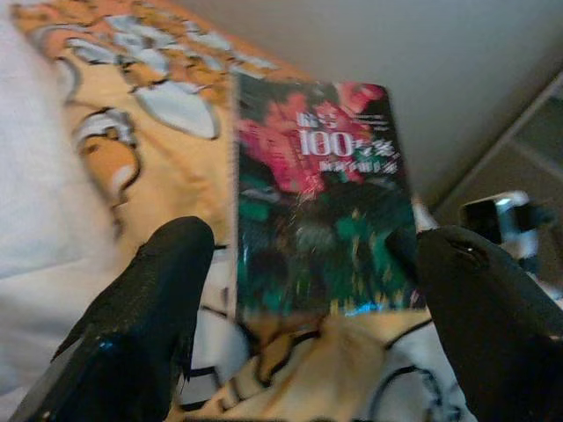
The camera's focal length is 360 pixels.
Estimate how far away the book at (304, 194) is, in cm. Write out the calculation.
Physical span ≈ 13.4 cm
Edge pixels: (238, 195), (410, 194)
Span in pixels = √((410 − 238)² + (195 − 194)²) = 172 px
Depth = focal length × physical span ÷ span in pixels = 360 × 13.4 ÷ 172 = 28.0 cm
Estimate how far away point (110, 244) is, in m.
0.323
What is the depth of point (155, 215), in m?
0.315
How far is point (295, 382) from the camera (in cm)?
29.0
